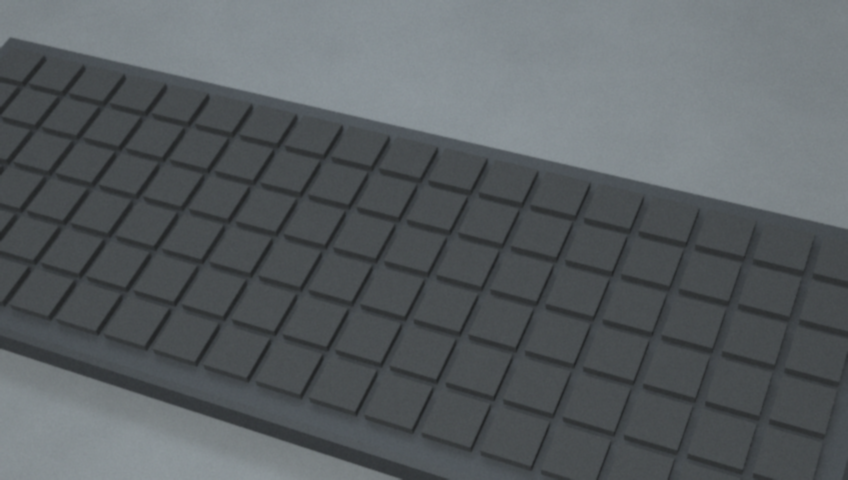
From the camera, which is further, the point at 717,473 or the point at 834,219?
the point at 834,219

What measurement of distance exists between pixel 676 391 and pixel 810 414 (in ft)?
0.127

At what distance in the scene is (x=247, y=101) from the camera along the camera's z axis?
500 mm

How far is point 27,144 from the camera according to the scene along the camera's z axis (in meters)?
0.494

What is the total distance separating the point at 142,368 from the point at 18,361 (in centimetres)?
5.4

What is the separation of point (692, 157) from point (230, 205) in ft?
0.546

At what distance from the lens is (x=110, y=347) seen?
43.2 cm

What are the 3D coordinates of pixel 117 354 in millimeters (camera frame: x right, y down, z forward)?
(-100, 37, 430)

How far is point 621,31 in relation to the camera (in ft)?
1.717

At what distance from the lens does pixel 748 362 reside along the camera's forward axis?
401 millimetres

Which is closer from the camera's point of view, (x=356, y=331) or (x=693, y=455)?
(x=693, y=455)

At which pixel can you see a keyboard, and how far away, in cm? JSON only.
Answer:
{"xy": [409, 288], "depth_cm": 43.0}

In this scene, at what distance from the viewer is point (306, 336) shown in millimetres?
422

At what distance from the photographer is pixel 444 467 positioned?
0.390 metres

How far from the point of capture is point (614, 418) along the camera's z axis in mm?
390

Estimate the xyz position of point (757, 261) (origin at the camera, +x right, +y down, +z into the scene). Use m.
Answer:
(0.107, 0.007, 0.423)

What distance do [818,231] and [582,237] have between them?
0.077 metres

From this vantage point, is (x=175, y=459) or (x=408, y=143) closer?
(x=175, y=459)
